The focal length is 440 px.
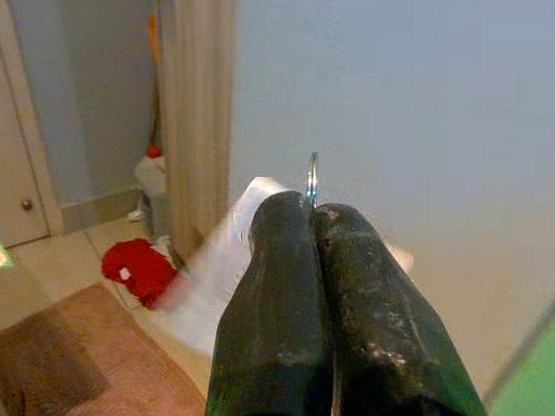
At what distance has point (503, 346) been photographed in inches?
9.22

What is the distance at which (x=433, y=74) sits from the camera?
0.23 m

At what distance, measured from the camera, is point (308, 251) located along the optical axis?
7.2 centimetres

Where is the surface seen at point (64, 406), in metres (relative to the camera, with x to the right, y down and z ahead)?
(-0.417, 0.389, 0.857)

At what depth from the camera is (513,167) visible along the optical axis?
0.21 meters

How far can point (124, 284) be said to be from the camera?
1102 millimetres

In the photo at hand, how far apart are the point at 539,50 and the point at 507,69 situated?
16 mm

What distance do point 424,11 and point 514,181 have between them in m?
0.10

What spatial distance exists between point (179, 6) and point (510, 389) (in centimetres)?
77.2

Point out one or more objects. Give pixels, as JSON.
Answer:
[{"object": "pale tag", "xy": [214, 263]}]

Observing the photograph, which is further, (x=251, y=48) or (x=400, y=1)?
(x=251, y=48)

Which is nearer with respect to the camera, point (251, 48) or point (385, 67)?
point (385, 67)

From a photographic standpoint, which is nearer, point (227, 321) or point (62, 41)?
point (227, 321)

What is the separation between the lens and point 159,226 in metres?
1.16

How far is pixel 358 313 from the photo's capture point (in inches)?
2.42

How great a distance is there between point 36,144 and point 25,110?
0.09 m

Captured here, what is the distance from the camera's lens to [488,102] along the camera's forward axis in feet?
0.69

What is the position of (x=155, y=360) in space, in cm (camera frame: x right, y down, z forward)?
(-26.4, 33.1, 94.8)
